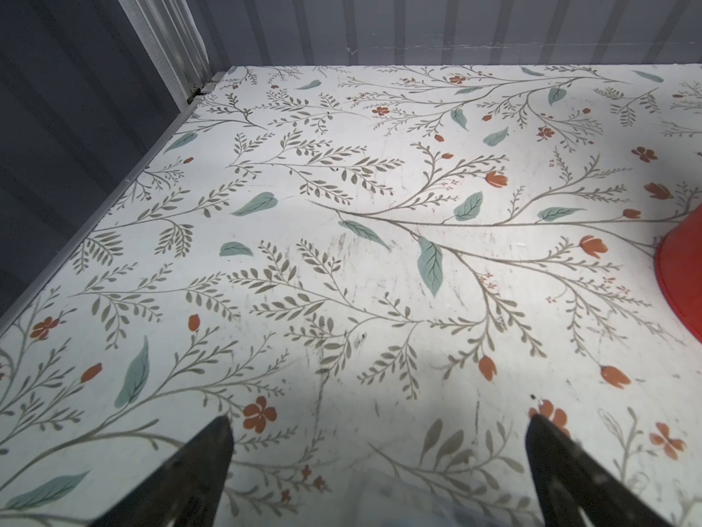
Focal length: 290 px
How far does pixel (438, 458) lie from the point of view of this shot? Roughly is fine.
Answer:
It's 12 cm away.
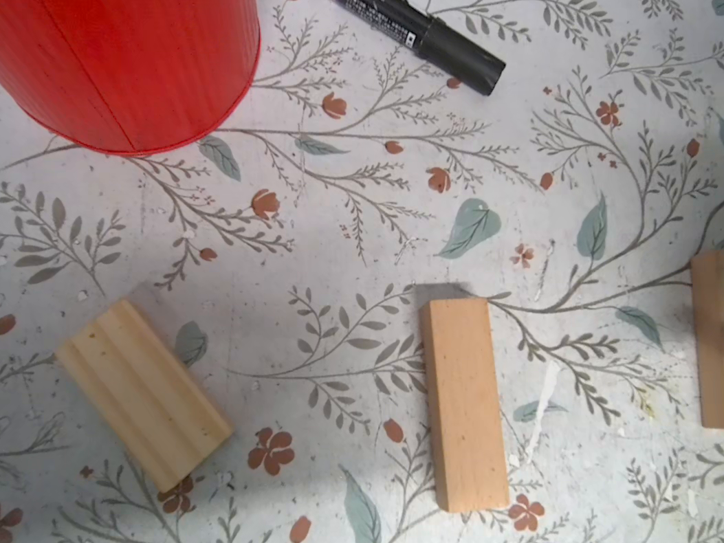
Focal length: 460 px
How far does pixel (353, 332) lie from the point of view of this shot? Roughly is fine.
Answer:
It's 19 cm away.
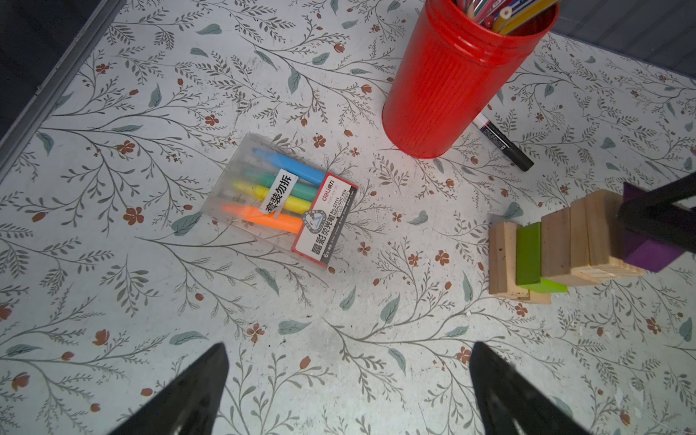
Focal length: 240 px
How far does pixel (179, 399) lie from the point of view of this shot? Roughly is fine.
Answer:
It's 7 cm away.
